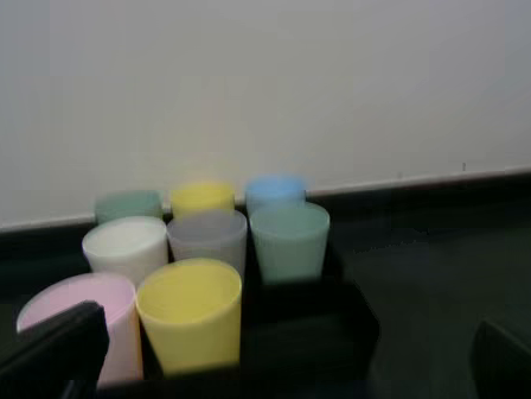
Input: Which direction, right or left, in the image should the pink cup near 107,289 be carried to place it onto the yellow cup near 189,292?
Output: Right.
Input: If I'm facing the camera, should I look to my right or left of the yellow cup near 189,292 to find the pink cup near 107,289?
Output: Right.
